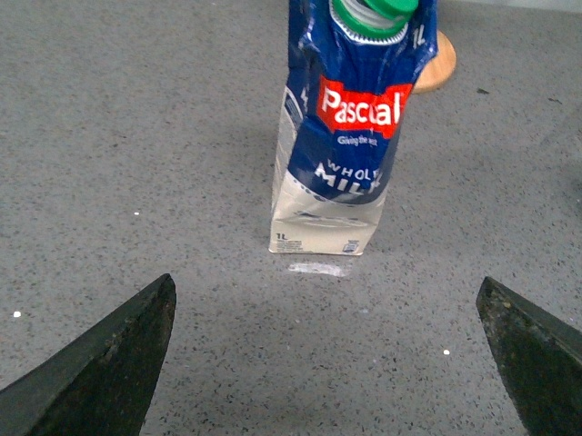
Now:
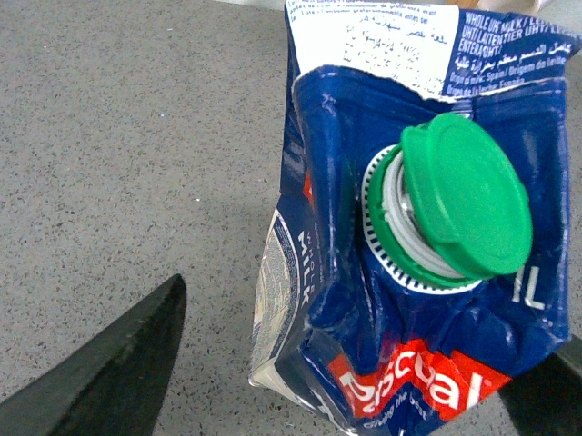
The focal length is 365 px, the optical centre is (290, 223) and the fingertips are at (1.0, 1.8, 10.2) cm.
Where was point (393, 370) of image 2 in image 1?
[354, 110]
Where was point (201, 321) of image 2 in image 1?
[229, 209]
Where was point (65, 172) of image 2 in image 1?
[116, 108]
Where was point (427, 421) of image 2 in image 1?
[378, 146]
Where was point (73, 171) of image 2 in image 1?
[122, 108]
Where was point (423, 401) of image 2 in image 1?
[375, 135]
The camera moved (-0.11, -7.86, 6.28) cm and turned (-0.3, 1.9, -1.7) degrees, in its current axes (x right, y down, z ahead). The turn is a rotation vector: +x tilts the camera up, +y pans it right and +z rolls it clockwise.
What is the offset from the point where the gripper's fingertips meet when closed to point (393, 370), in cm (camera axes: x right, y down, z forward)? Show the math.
Match in image 1: (354, 110)
Lens distortion: small
Corrected for the turn = (354, 110) rotated by (0.3, -1.9, 1.7) degrees = (345, 110)
Disparity in y = 110 - 370 = -260 px
Pixels from centre = 110 - 223 = -113 px
Depth = (focal length × move down - pixels from centre × move ahead) / disparity = (365 × (-7.86) - (-113) × 6.28) / (-260) = (-2868.9 - (-709.64)) / (-260) = -2159.26 / (-260) = 8.3 cm
Right of the camera = (x - centre x) × depth / focal length = (393 - 290) × 8.3 / 365 = 2.3 cm
Down from the camera = (y - centre y) × depth / focal length = (370 - 223) × 8.3 / 365 = 3.3 cm
From the fingertips = (right, down, depth) - fingertips = (2.3, 3.3, 8.3) - (1.0, 1.8, 10.2) = (1.3, 1.5, -1.9) cm
Between the fingers? yes
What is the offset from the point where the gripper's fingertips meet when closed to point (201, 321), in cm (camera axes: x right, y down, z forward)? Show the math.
Match in image 1: (229, 209)
Lens distortion: small
Corrected for the turn = (229, 209) rotated by (0.3, -1.9, 1.7) degrees = (217, 205)
Disparity in y = 205 - 321 = -116 px
Pixels from centre = 205 - 223 = -18 px
Depth = (focal length × move down - pixels from centre × move ahead) / disparity = (365 × (-7.86) - (-18) × 6.28) / (-116) = (-2868.9 - (-113.04)) / (-116) = -2755.86 / (-116) = 23.8 cm
Right of the camera = (x - centre x) × depth / focal length = (201 - 290) × 23.8 / 365 = -5.8 cm
Down from the camera = (y - centre y) × depth / focal length = (321 - 223) × 23.8 / 365 = 6.4 cm
From the fingertips = (right, down, depth) - fingertips = (-5.8, 6.4, 23.8) - (1.0, 1.8, 10.2) = (-6.8, 4.6, 13.6) cm
Between the fingers? no
